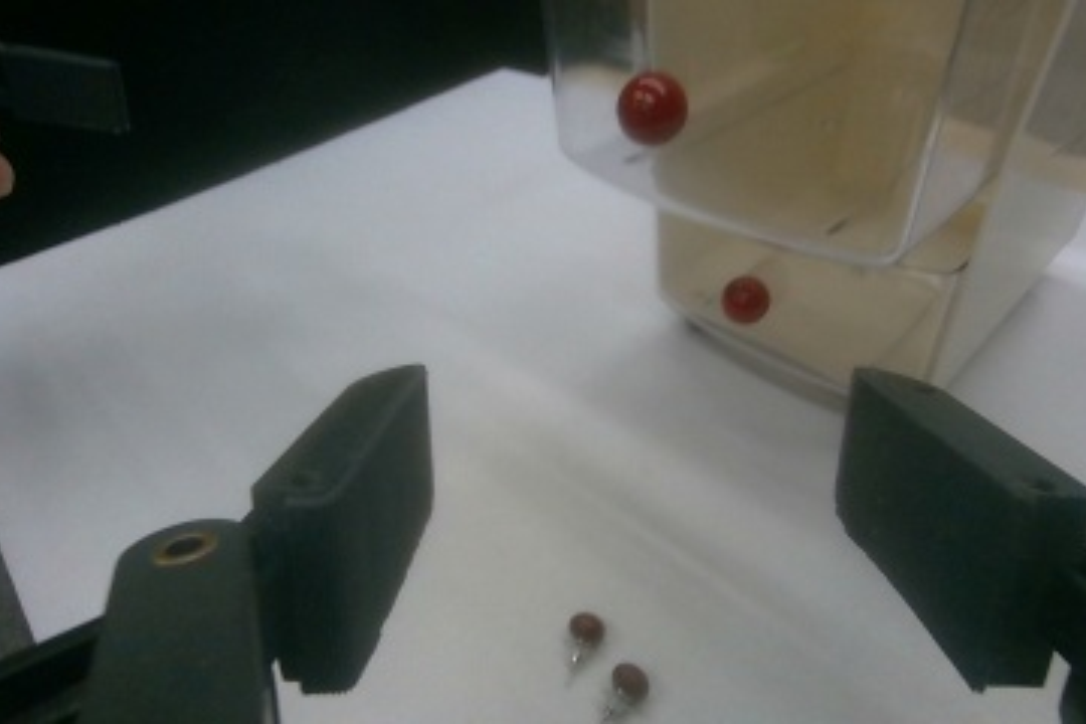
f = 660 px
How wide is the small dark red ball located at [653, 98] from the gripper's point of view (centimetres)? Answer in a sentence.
The small dark red ball located at [653, 98] measures 1.6 cm across.
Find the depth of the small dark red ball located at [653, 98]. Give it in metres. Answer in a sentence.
The small dark red ball located at [653, 98] is at a depth of 0.156 m.
